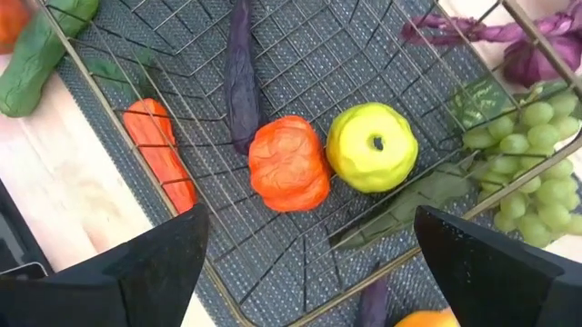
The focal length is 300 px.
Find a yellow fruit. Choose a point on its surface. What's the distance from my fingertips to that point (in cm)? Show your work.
Where the fingertips would meet: pixel (316, 215), depth ≈ 10.9 cm
Yellow fruit: pixel (373, 143), depth ≈ 21.7 cm
Ahead = object depth − fingertip depth = 21.7 − 10.9 = 10.8 cm
Right of the fingertips ≈ 5.3 cm
Down from the fingertips ≈ -3.4 cm
Straight-line distance = √(ahead² + right² + down²) = √(10.8² + 5.3² + (-3.4)²) = 12.5 cm
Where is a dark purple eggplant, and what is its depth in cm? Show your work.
Location: (373, 308)
Opposite edges: (360, 298), (386, 304)
Size in the image = √((386 − 360)² + (304 − 298)²) = 27 px
Physical size ≈ 2.3 cm
Depth = focal length × physical size ÷ size in the image = 300 × 2.3 ÷ 27 = 25.6 cm
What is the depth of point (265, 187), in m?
0.223
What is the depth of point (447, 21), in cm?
21.7
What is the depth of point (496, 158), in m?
0.232
